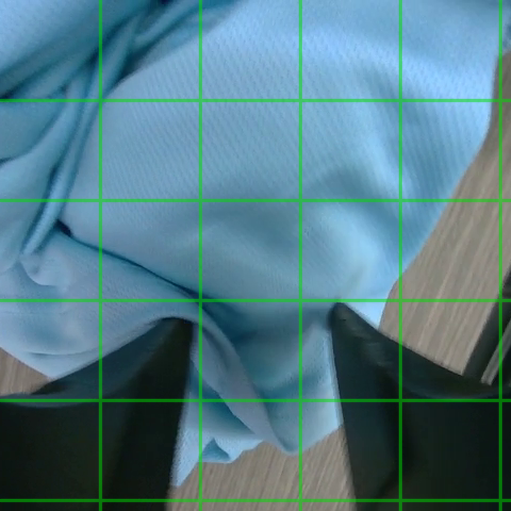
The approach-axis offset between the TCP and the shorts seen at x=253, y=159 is 0.6 cm.
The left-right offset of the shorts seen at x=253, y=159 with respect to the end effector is 0.2 cm to the left.
